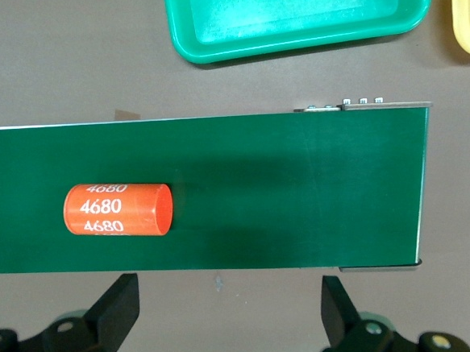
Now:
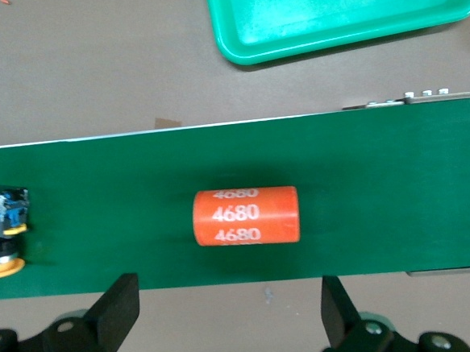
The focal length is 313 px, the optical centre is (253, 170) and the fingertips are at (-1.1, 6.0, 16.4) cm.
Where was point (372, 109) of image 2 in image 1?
[309, 114]
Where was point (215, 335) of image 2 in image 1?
[167, 319]
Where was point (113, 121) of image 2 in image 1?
[74, 110]
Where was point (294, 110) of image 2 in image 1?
[248, 109]
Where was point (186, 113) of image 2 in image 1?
[145, 107]
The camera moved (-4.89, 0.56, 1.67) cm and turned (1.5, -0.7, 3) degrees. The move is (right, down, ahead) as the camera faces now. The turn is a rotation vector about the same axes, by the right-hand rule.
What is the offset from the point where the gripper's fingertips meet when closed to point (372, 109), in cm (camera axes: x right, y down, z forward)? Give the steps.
In image 1: (309, 114)
Lens distortion: small
With the camera's turn undone = (309, 114) rotated by (-1.5, 0.7, -3) degrees = (310, 119)
Shift in x = 310 - 372 = -62 px
Pixels from centre = 310 - 253 = 57 px
Depth = (focal length × move right - pixels from centre × move ahead) / shift = (313 × (-4.89) - 57 × 1.67) / (-62) = (-1530.57 - 95.19) / (-62) = -1625.76 / (-62) = 26.2 cm
Right of the camera = (x - centre x) × depth / focal length = (372 - 253) × 26.2 / 313 = 10.0 cm
Down from the camera = (y - centre y) × depth / focal length = (109 - 170) × 26.2 / 313 = -5.1 cm
From the fingertips = (right, down, depth) - fingertips = (10.0, -5.1, 26.2) - (-1.1, 6.0, 16.4) = (11.1, -11.1, 9.8) cm
Is that point where the fingertips would close? no
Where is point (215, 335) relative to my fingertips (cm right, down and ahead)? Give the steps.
In image 1: (167, 319)
Lens distortion: small
With the camera's turn undone = (167, 319) rotated by (-1.5, 0.7, -3) degrees = (178, 333)
Shift in x = 178 - 215 = -37 px
Pixels from centre = 178 - 253 = -75 px
Depth = (focal length × move right - pixels from centre × move ahead) / shift = (313 × (-4.89) - (-75) × 1.67) / (-37) = (-1530.57 - (-125.25)) / (-37) = -1405.32 / (-37) = 38.0 cm
Right of the camera ≈ -4.6 cm
Down from the camera ≈ 20.3 cm
From the fingertips = (right, down, depth) - fingertips = (-4.6, 20.3, 38.0) - (-1.1, 6.0, 16.4) = (-3.5, 14.3, 21.6) cm
Is that point where the fingertips would close? no
